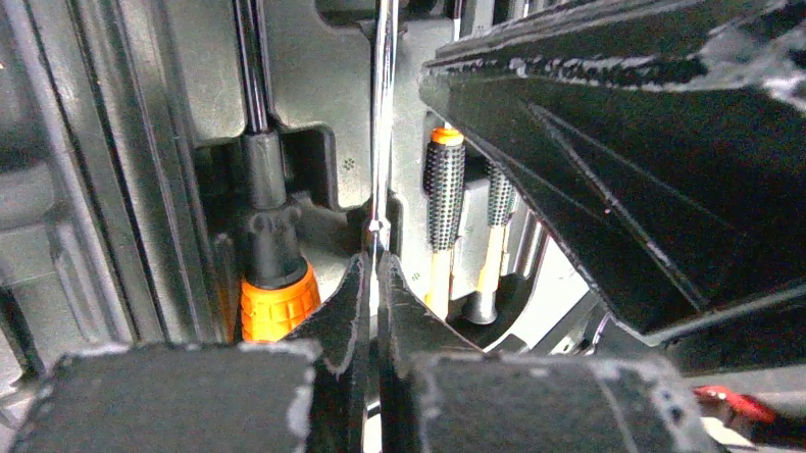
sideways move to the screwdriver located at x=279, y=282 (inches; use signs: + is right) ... -1.0
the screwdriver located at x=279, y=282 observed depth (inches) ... 4.8
